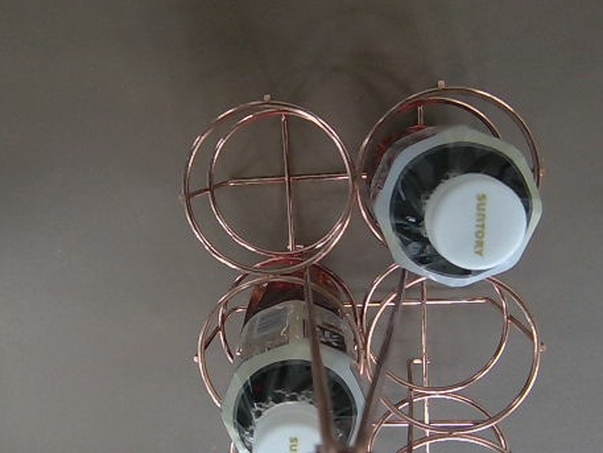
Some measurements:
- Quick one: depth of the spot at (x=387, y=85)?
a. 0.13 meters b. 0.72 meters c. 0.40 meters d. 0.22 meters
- c
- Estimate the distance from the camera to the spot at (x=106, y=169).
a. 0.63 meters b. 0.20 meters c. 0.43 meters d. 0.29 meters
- c
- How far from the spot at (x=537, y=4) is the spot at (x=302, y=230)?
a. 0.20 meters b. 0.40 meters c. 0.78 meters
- a
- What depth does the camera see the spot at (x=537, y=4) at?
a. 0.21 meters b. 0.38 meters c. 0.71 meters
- b
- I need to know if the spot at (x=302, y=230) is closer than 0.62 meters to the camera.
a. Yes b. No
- a
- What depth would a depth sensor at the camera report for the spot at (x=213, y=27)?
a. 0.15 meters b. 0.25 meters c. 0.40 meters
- c
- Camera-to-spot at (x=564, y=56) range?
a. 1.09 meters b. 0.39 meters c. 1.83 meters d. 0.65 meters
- b
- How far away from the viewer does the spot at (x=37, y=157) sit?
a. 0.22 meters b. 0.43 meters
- b
